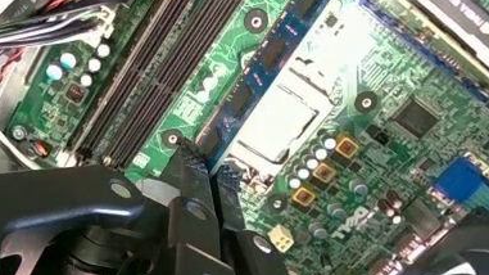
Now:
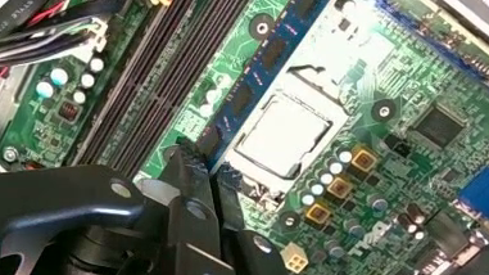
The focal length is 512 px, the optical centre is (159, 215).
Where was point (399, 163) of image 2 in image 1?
[380, 152]
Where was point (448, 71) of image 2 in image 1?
[425, 67]
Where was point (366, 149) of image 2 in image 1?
[349, 137]
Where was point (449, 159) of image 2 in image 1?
[425, 149]
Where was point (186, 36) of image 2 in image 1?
[186, 27]
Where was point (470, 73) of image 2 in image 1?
[444, 69]
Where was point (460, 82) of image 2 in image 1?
[436, 78]
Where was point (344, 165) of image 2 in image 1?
[329, 151]
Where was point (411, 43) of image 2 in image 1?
[391, 39]
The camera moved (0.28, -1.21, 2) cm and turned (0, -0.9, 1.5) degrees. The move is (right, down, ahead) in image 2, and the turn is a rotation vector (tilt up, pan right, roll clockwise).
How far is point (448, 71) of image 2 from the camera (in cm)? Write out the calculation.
Same point in image 1: (425, 67)
Lens distortion: small
Without the rotation = (425, 67) rotated by (0, 0.9, -1.5) degrees = (431, 59)
Shift in x = 431 − 448 = -17 px
Pixels from centre = 431 − 159 = 272 px
Depth = (focal length × move right − pixels from centre × move ahead) ÷ shift = (512 × 0.28 − 272 × 2) ÷ (-17) = (143.36 − 544) ÷ (-17) = -400.64 ÷ (-17) = 23.6 cm
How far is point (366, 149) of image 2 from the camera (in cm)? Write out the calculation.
Same point in image 1: (349, 137)
Lens distortion: small
Without the rotation = (349, 137) rotated by (0, 0.9, -1.5) degrees = (356, 131)
Shift in y = 131 − 149 = -18 px
Pixels from centre = 131 − 215 = -84 px
Depth = (focal length × move down − pixels from centre × move ahead) ÷ shift = (512 × (-1.21) − (-84) × 2) ÷ (-18) = (-619.52 − (-168)) ÷ (-18) = -451.52 ÷ (-18) = 25.1 cm
